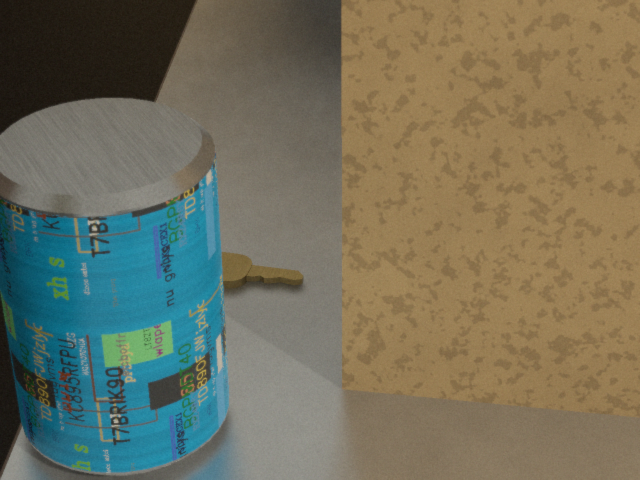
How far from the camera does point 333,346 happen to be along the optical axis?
0.527 m

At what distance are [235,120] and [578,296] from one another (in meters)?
0.271

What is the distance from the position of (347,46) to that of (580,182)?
0.088m

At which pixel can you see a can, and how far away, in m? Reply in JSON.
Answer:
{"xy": [113, 283], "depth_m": 0.419}

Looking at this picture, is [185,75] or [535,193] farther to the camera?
[185,75]

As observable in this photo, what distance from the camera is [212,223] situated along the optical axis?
439 mm

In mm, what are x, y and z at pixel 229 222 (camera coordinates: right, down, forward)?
(-40, -8, 606)

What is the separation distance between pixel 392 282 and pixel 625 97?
10.4cm

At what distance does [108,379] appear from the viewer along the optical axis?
0.438 meters

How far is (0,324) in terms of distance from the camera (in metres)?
2.065

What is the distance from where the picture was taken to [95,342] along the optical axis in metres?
0.430

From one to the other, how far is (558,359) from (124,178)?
0.554 ft

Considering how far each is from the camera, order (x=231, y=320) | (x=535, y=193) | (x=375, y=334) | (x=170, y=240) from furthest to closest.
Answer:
(x=231, y=320)
(x=375, y=334)
(x=535, y=193)
(x=170, y=240)

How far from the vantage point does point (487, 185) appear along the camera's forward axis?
450 mm

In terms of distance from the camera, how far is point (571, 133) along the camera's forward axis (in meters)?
0.435

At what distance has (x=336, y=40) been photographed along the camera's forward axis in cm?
77.4

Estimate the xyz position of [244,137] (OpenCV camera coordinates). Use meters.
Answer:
(-0.037, -0.051, 0.674)

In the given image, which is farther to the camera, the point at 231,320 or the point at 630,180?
the point at 231,320
